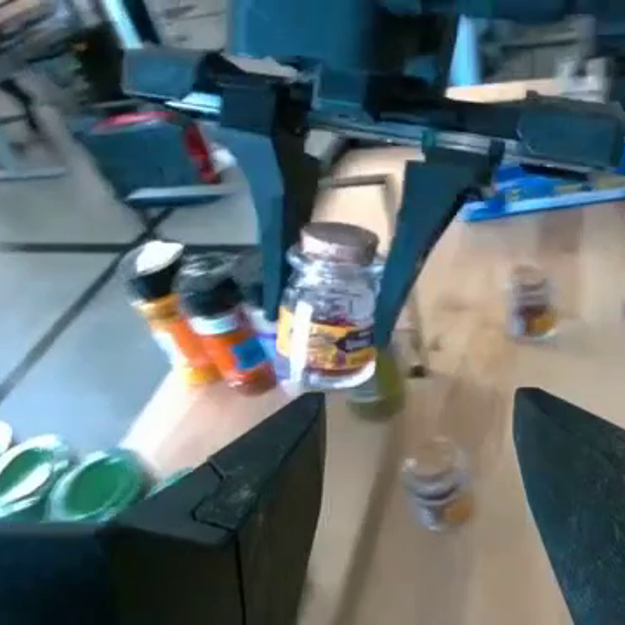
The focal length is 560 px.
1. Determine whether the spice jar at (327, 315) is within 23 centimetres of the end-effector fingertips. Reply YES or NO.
YES
